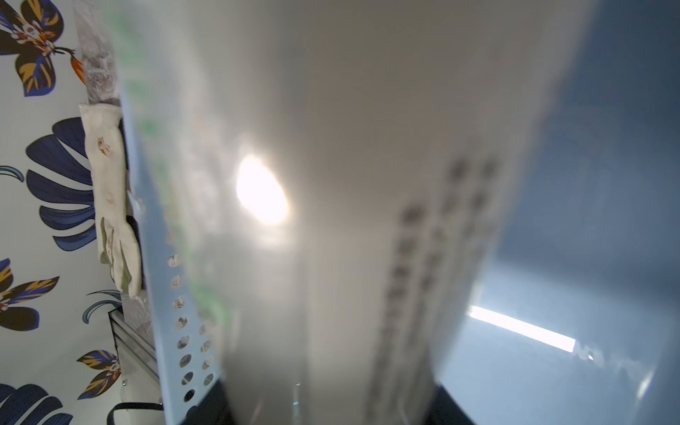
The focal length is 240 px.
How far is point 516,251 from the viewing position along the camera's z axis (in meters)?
0.116

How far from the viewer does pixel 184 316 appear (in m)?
0.173

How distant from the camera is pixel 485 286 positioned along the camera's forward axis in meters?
0.126

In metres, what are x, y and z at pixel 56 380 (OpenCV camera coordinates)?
(-0.455, 0.264, 0.392)

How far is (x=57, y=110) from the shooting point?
1.183ft

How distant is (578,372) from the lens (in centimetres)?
11.1

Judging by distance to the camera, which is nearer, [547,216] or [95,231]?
[547,216]

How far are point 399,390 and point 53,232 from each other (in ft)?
1.799

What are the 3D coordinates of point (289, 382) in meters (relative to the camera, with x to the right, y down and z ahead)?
(-0.011, 0.043, 0.064)

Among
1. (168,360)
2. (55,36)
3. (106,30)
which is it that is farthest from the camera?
(55,36)

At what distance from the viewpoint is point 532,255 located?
4.46 inches

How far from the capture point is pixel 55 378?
392 millimetres

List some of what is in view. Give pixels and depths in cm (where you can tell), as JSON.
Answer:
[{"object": "blue basket floor", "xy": [588, 185], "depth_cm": 10.0}, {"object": "gripped roll", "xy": [332, 185]}]

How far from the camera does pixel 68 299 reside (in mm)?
392

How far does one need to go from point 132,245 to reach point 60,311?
21.3cm

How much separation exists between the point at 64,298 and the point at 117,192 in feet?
0.753

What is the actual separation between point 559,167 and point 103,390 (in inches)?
28.04

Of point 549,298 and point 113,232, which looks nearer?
point 549,298
